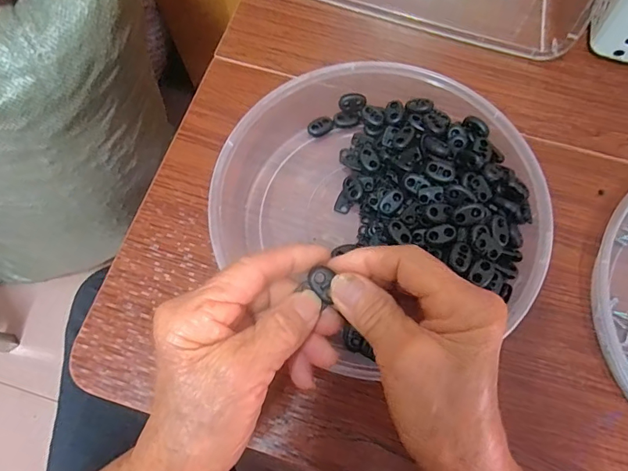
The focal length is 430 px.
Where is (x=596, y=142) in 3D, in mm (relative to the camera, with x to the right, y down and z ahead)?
(233, -77, 350)

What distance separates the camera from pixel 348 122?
352mm

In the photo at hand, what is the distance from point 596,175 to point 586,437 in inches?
7.75

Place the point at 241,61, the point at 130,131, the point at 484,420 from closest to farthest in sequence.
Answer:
the point at 484,420 < the point at 241,61 < the point at 130,131

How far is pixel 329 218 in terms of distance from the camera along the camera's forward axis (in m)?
0.335

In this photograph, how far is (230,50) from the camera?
0.381 m

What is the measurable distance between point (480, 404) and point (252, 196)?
0.219 m

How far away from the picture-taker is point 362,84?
37.5 centimetres

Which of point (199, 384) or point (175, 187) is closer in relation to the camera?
point (199, 384)

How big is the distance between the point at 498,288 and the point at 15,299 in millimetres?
903

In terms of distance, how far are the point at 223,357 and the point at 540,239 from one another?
0.722 feet

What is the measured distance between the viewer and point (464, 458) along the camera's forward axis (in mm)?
176

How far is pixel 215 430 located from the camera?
7.07 inches

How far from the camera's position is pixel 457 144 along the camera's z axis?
0.307 meters

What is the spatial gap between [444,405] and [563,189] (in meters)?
0.242

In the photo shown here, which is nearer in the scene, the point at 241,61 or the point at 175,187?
the point at 175,187

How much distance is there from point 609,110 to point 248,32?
322 millimetres

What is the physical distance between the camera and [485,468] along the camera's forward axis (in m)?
0.178

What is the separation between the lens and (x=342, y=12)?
394 mm

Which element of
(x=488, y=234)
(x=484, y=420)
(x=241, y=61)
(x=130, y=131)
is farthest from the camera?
(x=130, y=131)

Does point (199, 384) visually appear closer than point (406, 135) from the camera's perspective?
Yes

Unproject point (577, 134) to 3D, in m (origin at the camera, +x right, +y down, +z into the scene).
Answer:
(0.219, -0.084, 0.353)

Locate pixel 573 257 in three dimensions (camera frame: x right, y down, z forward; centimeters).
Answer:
(19.6, 1.7, 32.0)
